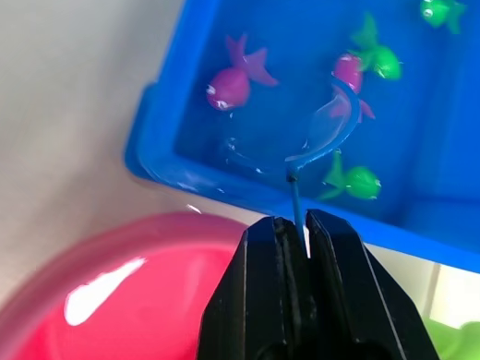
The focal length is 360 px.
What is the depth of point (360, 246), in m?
0.071
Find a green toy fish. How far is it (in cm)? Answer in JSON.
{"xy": [378, 57], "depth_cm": 21.4}
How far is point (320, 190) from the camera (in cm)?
20.0
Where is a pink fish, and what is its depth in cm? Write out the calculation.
Position in the image: (228, 90)
Opposite edges: (226, 44), (246, 101)
Size in pixels = √((246 - 226)² + (101 - 44)²) = 60 px
Actual size ≈ 3.1 cm
Depth = focal length · actual size / size in pixels = 360 · 3.1 / 60 = 18.6 cm
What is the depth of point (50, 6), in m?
0.167
